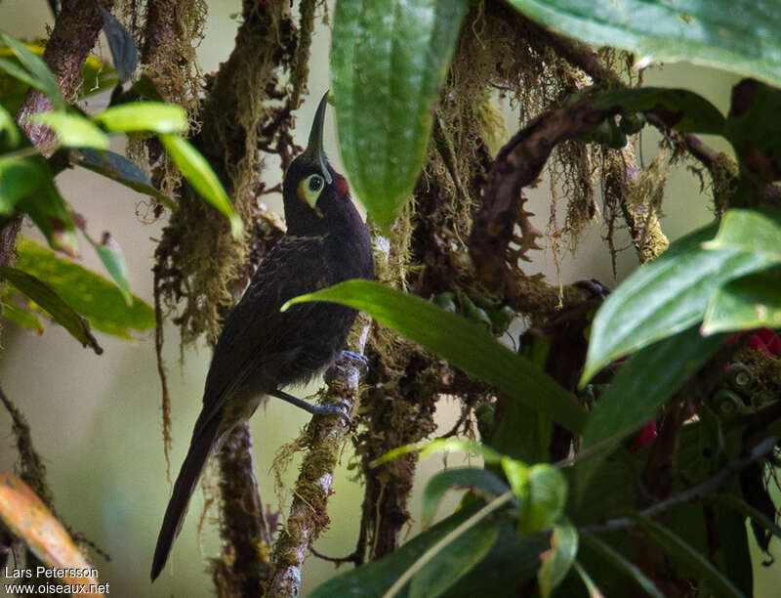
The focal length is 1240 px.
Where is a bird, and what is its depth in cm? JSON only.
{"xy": [280, 334], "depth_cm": 59.9}
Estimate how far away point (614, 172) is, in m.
0.55
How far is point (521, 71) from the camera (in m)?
0.53
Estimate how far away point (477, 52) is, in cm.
51.7
